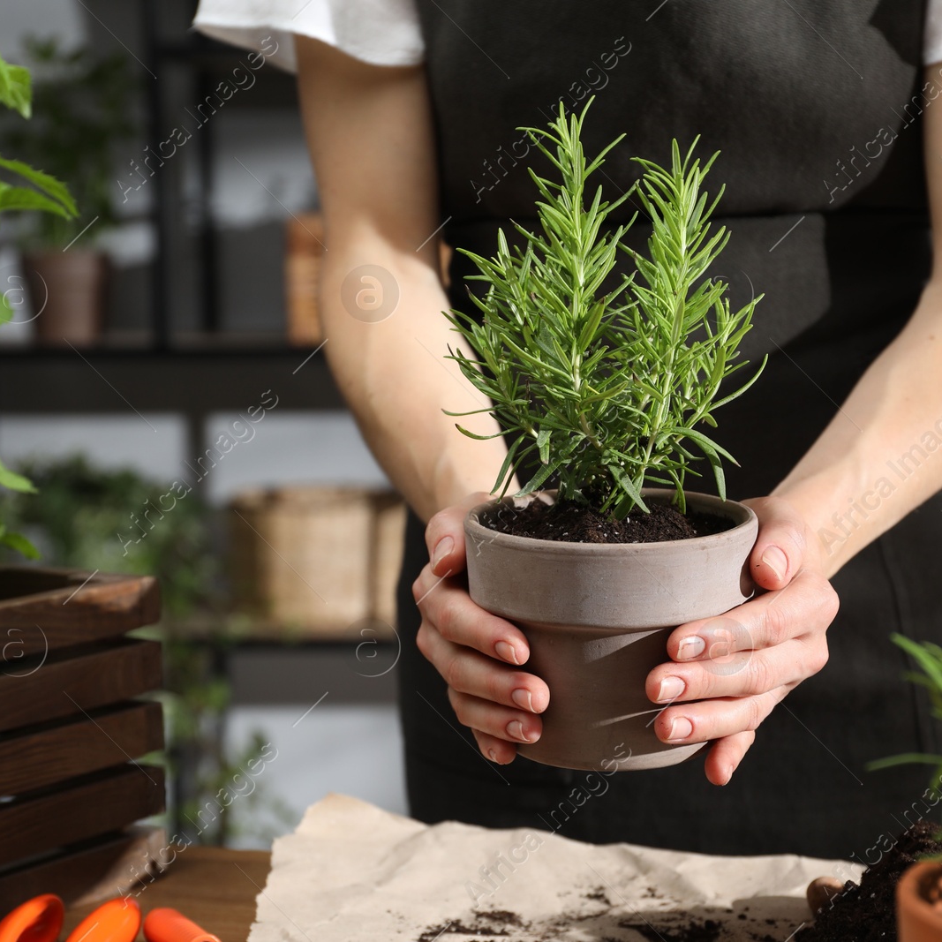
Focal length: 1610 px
1. For a two-finger grasp, how wide is the rosemary sprig located at [607, 334]?
A: 0.272 metres
B: 0.136 metres
C: 0.068 metres
B
2. For a two-finger grasp, how wide is the terracotta pot located at [606, 624]?
A: 0.093 metres
B: 0.141 metres
B
3. For a two-finger grasp, how wide is the wicker basket located at [318, 558]?
A: 0.235 metres
B: 0.340 metres
C: 0.493 metres
A
